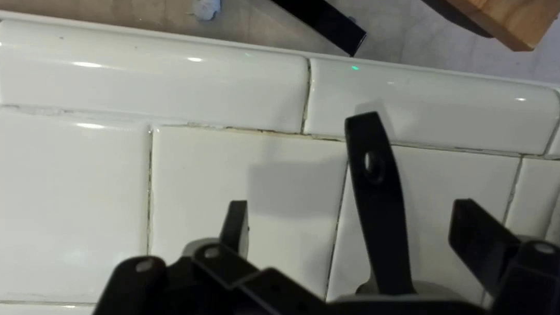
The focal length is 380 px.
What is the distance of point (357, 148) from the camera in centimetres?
16.6

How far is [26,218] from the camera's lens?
207 millimetres

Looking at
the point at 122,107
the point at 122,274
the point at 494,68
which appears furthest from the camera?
the point at 494,68

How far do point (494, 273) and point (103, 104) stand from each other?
0.190 meters

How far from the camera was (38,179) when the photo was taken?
0.202 metres

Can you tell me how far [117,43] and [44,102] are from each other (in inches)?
1.87

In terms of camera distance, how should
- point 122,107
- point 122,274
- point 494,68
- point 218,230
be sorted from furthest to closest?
point 494,68, point 218,230, point 122,107, point 122,274

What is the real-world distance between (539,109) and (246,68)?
175 mm

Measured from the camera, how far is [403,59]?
1.130m

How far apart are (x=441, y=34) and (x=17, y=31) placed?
1.155 meters

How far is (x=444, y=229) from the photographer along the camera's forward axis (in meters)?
0.241

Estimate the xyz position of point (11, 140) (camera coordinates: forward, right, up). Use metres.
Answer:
(0.196, -0.138, 0.009)

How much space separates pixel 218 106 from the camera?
0.204m

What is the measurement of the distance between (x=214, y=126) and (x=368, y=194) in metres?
0.090

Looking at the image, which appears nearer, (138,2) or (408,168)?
(408,168)

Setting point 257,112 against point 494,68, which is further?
point 494,68

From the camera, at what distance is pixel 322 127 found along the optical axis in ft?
0.701

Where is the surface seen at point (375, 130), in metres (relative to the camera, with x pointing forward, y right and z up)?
(0.166, 0.042, 0.012)

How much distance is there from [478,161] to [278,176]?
122mm

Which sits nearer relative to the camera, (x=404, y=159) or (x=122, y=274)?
(x=122, y=274)

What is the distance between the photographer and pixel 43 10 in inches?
40.04

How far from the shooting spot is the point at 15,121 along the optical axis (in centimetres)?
19.4

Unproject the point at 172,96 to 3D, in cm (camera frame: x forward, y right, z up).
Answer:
(20.0, -5.6, 3.2)
